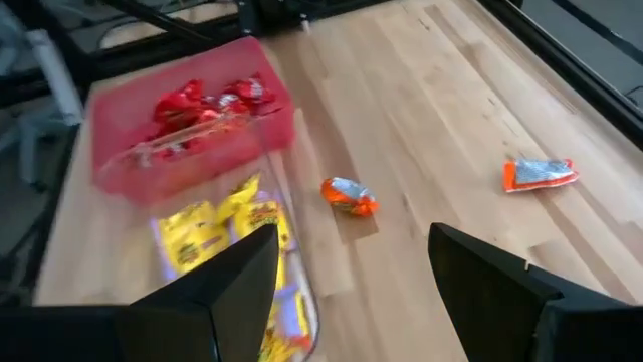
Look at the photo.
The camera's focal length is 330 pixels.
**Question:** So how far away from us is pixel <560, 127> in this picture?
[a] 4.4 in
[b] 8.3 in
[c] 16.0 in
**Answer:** c

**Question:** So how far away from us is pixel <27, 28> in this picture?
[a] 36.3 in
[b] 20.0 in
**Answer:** b

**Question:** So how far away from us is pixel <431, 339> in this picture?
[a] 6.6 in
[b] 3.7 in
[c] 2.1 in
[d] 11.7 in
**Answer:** d

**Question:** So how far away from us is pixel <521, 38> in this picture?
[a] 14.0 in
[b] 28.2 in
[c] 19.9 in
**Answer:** c

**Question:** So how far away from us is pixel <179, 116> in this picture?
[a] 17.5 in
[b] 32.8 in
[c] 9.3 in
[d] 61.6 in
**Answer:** a

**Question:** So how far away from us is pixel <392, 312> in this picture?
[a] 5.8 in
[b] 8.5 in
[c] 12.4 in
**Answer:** c

